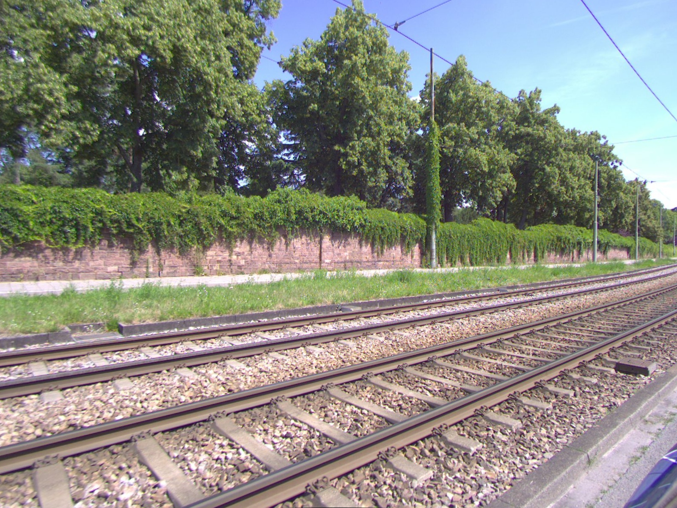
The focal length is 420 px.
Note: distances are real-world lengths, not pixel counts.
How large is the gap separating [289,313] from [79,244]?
8425mm

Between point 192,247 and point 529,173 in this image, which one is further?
point 529,173

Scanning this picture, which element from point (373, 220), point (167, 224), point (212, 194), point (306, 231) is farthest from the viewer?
point (373, 220)

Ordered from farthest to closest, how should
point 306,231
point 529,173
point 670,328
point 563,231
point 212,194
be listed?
point 529,173 > point 563,231 > point 306,231 > point 212,194 > point 670,328

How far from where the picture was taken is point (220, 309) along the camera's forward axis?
8.27 m

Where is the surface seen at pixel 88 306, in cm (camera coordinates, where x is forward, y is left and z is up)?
(772, 459, -92)

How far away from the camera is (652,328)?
807 cm

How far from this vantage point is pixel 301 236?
62.1ft

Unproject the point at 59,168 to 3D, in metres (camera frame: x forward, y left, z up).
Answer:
(47.00, 31.25, 9.19)

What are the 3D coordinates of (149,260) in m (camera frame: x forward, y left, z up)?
(14.76, 6.63, -0.20)

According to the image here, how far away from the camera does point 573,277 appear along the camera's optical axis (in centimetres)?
2021

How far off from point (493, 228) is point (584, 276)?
26.5 feet

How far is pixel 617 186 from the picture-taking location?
54.2m

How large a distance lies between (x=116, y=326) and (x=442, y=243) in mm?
21123

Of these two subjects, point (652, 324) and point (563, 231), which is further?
point (563, 231)

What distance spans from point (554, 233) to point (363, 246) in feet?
72.1

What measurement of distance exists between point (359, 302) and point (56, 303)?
6390 millimetres

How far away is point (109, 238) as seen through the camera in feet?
45.6

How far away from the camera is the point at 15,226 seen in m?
12.1

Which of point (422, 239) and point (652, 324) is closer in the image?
point (652, 324)

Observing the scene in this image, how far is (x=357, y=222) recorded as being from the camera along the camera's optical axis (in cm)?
2061

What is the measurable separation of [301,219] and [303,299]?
9221mm

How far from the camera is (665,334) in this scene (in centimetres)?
751
